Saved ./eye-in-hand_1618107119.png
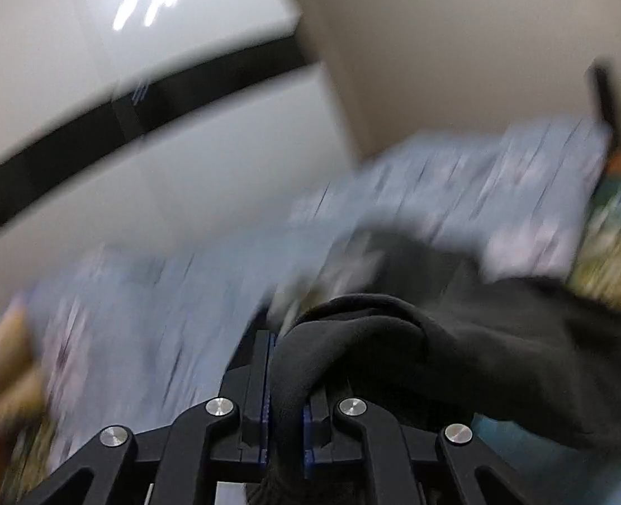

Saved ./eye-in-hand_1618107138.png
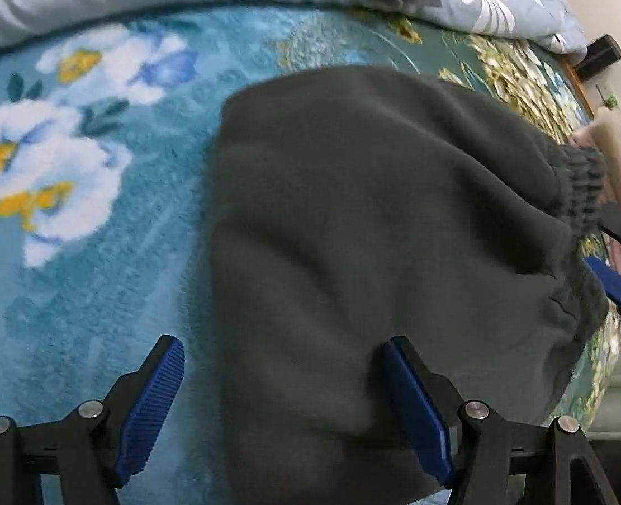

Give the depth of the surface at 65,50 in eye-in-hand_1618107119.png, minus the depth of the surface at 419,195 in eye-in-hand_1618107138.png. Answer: 35.9 inches.
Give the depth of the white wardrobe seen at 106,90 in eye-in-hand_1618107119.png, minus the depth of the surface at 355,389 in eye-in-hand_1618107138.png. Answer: 42.8 inches.
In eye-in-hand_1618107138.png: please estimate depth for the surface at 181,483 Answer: 5.1 inches.
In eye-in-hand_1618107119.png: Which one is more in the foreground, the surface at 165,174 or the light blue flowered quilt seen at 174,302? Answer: The light blue flowered quilt seen at 174,302.
